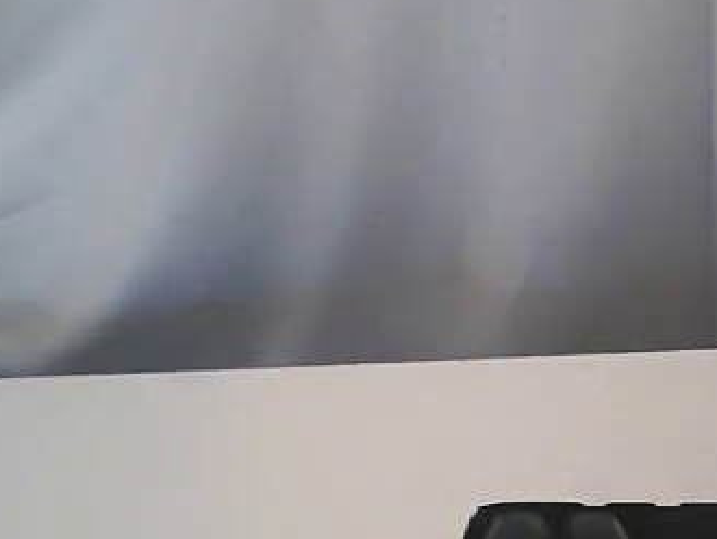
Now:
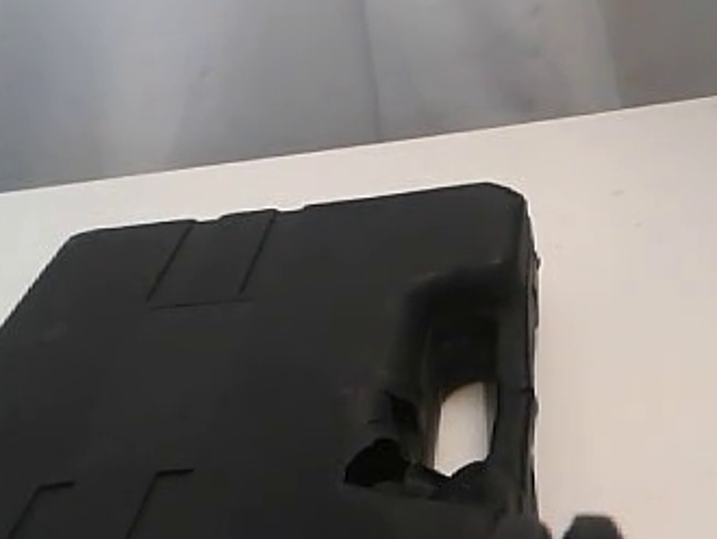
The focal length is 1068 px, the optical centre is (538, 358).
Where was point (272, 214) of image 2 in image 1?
[651, 508]
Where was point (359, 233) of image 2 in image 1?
out of view
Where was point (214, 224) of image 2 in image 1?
[597, 510]
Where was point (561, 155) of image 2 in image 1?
out of view
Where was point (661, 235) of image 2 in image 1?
out of view
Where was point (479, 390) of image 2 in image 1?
out of view
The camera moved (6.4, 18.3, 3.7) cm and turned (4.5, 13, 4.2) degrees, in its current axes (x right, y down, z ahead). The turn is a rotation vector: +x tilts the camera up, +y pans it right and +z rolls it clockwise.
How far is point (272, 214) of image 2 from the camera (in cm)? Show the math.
Match in image 1: (651, 508)
Lens distortion: small
Corrected for the turn = (651, 508) rotated by (-4.5, -13, -4.2) degrees = (422, 595)
Shift in y = 595 - 214 = 381 px
Pixels from centre = 595 - 358 = 237 px
Depth = (focal length × move down - pixels from centre × move ahead) / shift = (1068 × 18.3 - 237 × 3.7) / 381 = (19544.4 - 876.9) / 381 = 18667.5 / 381 = 49.0 cm
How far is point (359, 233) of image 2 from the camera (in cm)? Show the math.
Match in image 1: out of view, so can't triangulate
Depth ≈ 46.5 cm
